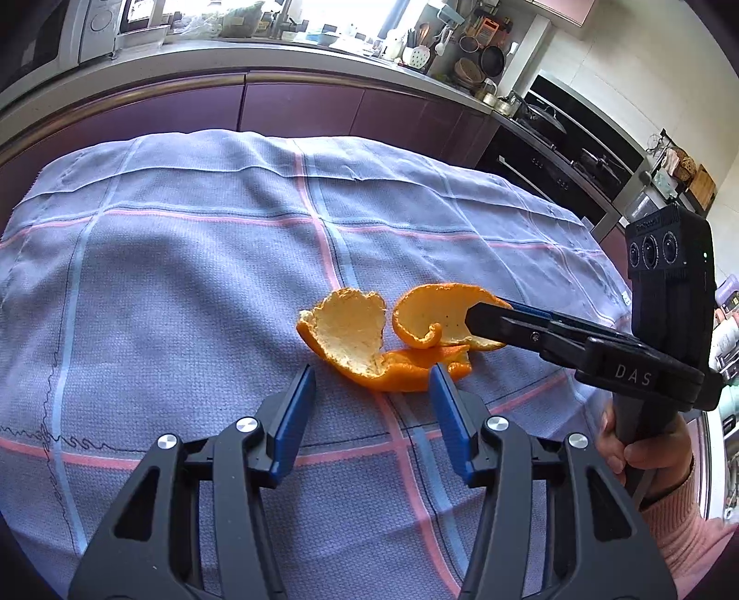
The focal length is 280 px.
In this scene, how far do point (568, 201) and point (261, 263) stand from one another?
1.64 m

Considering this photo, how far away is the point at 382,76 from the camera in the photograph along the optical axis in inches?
23.45

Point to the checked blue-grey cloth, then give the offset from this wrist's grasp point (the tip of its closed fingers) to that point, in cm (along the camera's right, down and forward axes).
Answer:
(184,277), offset (-10.0, -4.6, -0.3)

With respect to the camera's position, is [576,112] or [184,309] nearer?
[184,309]

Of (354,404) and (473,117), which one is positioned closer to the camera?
(354,404)

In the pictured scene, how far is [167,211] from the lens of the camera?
14.6cm

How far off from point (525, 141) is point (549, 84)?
67.4 cm

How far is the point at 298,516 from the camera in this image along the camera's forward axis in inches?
3.31

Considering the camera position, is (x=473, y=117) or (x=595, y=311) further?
(x=473, y=117)

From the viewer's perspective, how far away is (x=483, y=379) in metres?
0.16

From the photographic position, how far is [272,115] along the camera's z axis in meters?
0.48

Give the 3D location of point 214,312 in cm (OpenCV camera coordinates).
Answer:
(-7.9, 0.7, 12.6)

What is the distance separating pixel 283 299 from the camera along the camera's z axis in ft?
0.48

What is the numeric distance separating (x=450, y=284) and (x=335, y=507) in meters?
0.13

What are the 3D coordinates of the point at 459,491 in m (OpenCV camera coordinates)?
(0.043, 0.095, 0.111)

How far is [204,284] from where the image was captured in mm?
131

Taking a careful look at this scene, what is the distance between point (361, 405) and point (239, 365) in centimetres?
5.9

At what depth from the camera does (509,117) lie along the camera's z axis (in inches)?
53.94
